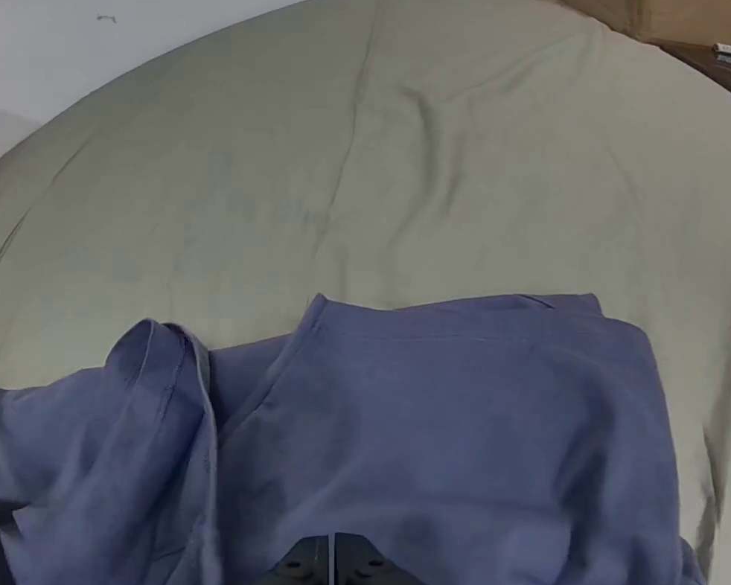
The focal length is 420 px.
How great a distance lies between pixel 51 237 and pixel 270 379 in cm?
39.5

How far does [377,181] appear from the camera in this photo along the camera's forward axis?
0.313 meters

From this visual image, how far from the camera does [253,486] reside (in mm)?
180

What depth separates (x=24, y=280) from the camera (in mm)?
370

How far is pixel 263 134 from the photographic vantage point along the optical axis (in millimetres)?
409

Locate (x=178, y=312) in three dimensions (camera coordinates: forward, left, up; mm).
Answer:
(272, 128, -11)

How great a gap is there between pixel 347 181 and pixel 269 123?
164mm

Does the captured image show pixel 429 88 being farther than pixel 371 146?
Yes

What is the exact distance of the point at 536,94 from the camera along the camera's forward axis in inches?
14.37

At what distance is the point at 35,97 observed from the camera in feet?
2.851

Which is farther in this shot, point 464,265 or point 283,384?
point 464,265

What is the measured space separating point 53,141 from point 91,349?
73.4 cm

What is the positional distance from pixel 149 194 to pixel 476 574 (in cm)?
42.6

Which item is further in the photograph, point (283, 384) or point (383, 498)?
point (283, 384)

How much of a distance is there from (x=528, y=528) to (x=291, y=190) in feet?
0.930

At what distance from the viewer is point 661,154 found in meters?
0.287

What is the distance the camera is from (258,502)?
0.175 m

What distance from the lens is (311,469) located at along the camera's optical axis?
0.592 feet

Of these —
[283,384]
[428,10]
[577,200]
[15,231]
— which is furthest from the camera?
[428,10]

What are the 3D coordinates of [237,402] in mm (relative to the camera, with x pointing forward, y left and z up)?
(210, 67, -57)

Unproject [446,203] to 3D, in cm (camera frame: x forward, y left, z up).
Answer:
(28.4, -5.5, 6.1)

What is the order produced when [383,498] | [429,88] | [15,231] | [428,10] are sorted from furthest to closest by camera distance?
[428,10], [15,231], [429,88], [383,498]

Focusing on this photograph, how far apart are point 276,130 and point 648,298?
0.357 metres
